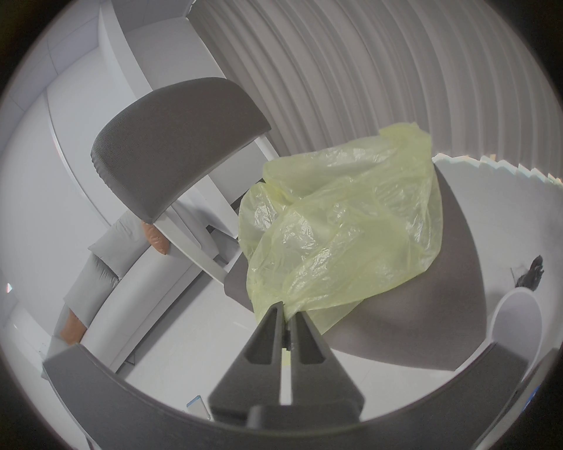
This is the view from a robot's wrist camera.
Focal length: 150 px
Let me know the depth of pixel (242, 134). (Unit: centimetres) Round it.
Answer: Around 30 cm.
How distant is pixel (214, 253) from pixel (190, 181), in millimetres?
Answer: I'd say 846 mm.
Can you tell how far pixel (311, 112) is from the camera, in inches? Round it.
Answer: About 49 in from the camera.
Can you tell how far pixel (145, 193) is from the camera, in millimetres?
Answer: Somewhere near 168 mm.
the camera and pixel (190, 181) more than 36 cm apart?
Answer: no
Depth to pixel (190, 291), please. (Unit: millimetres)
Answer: I'd estimate 1027 mm.
